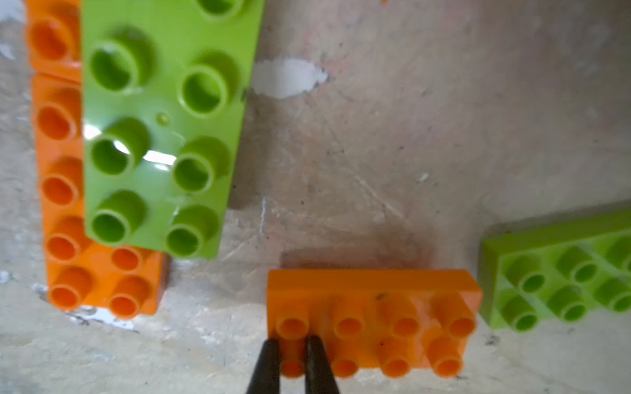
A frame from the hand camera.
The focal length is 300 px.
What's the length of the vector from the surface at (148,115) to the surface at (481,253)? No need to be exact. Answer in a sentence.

The estimated distance from the surface at (481,253) to the surface at (148,115) is 110 millimeters.

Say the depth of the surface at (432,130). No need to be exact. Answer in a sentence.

Relative to the camera, the surface at (432,130) sits at a depth of 90 millimeters.

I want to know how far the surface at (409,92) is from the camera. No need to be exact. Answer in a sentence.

Measured from the camera, the surface at (409,92) is 84 millimeters away.

